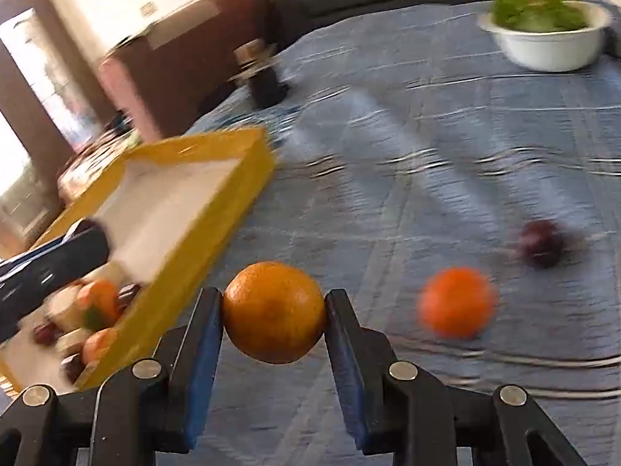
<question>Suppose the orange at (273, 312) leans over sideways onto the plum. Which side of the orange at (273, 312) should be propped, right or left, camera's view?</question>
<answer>Right</answer>
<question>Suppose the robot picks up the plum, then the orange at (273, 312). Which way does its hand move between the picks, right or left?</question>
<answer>Left</answer>
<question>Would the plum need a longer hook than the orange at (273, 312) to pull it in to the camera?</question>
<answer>Yes</answer>
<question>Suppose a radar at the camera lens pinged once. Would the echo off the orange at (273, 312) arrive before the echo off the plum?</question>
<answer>Yes</answer>
